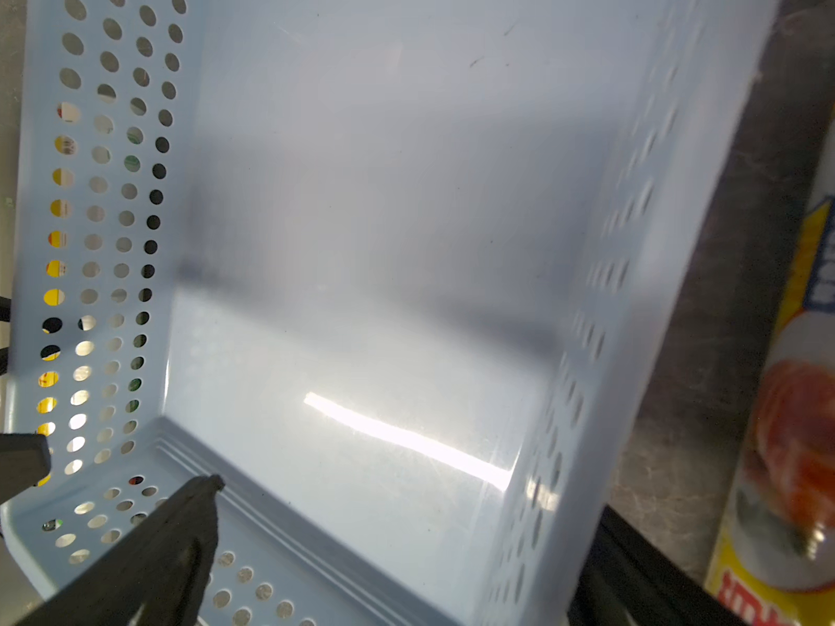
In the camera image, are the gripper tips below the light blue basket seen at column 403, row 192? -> Yes.
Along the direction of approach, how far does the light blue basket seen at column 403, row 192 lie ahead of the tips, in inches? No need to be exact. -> Estimated 4 inches.
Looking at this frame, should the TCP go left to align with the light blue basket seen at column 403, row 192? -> No
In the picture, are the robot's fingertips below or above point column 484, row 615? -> In the picture, the robot's fingertips are above point column 484, row 615.
